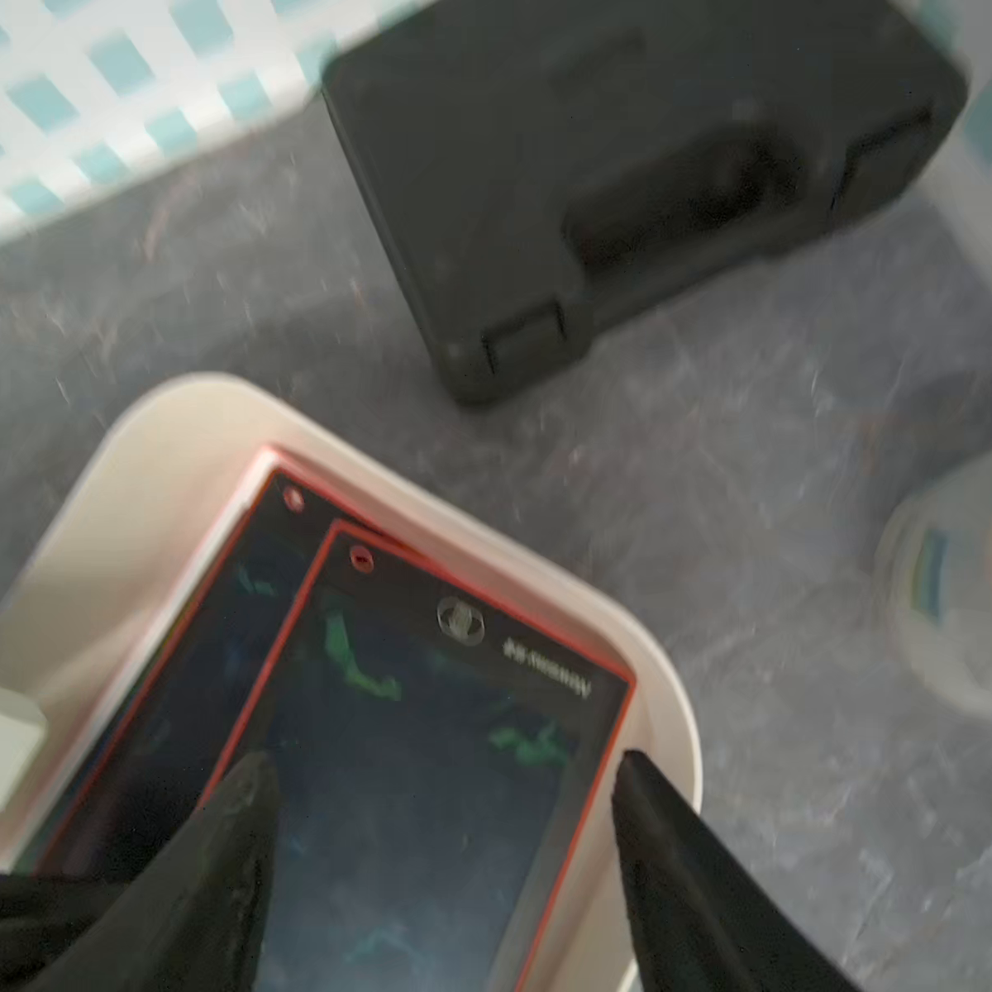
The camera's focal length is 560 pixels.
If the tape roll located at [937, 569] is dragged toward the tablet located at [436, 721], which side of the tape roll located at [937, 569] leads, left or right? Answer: left
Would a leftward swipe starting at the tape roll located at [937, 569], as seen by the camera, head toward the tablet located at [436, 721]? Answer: yes
